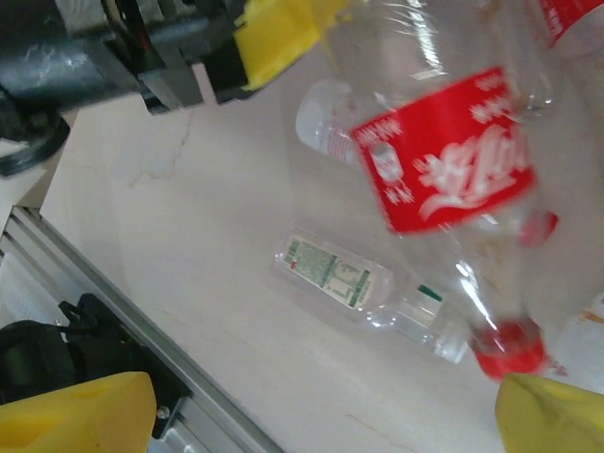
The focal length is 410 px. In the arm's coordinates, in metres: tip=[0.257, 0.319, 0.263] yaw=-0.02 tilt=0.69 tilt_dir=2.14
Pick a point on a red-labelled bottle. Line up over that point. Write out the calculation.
Red-labelled bottle: at (447, 167)
Spot straight below the gripper: (456, 318)
Gap right in the image ~ 0.022 m, ignoring height (the point only appears left of the landing spot because of the viewpoint)
Gap up in the image ~ 0.065 m
Image right, in the arm's axes = (cos(yaw), sin(yaw)) = (cos(-0.02), sin(-0.02)) = (1.000, -0.020)
Image up, in the arm's axes = (-sin(yaw), cos(yaw)) = (0.020, 1.000)
Move = gap right * image right + gap up * image up = 0.022 * (1.000, -0.020) + 0.065 * (0.020, 1.000) = (0.023, 0.065) m
New position = tip + move = (0.257, 0.319) + (0.023, 0.065) = (0.280, 0.384) m
Length of the move = sqrt(0.023**2 + 0.065**2) = 0.069 m
Lined up before moving (within 0.02 m)? 0.069 >= 0.02, so no
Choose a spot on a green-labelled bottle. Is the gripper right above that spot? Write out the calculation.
Green-labelled bottle: at (338, 272)
Spot straight below the gripper: (456, 318)
Gap right in the image ~ -0.076 m
Gap up in the image ~ 0.034 m
Image right, in the arm's axes = (cos(yaw), sin(yaw)) = (cos(-0.02), sin(-0.02)) = (1.000, -0.020)
Image up, in the arm's axes = (-sin(yaw), cos(yaw)) = (0.020, 1.000)
Move = gap right * image right + gap up * image up = -0.076 * (1.000, -0.020) + 0.034 * (0.020, 1.000) = (-0.075, 0.036) m
New position = tip + move = (0.257, 0.319) + (-0.075, 0.036) = (0.182, 0.355) m
Length of the move = sqrt((-0.075)**2 + 0.036**2) = 0.083 m
Lined up (within 0.02 m)? 0.083 >= 0.02, so no
